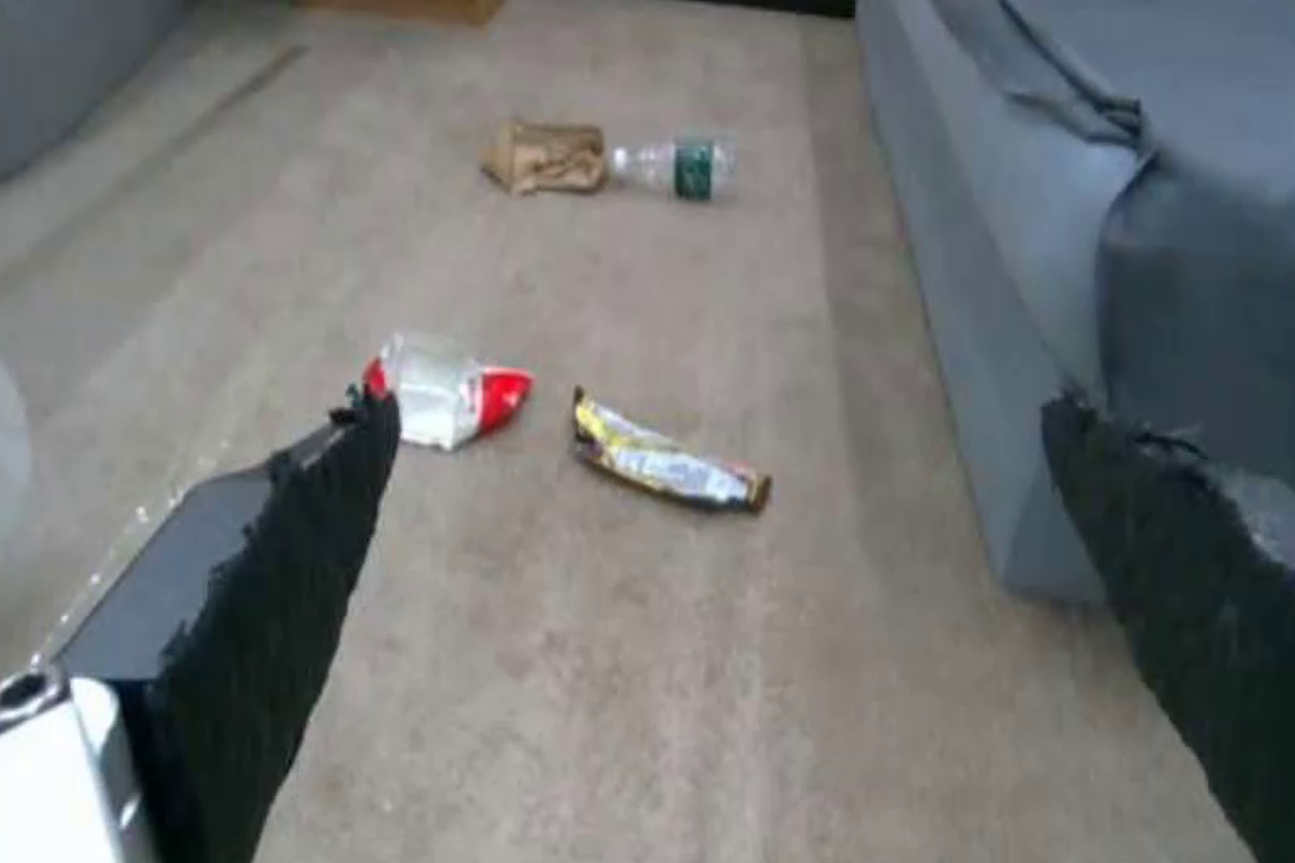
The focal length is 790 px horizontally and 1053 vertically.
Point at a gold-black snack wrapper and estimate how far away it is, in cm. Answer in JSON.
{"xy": [671, 455], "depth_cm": 75.8}
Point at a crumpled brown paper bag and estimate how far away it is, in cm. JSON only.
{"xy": [546, 156], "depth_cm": 115.8}
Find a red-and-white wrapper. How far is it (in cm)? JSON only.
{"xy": [448, 393], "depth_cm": 77.2}
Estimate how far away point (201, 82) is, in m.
1.358
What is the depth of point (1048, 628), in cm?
66.5
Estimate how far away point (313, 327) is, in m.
0.890
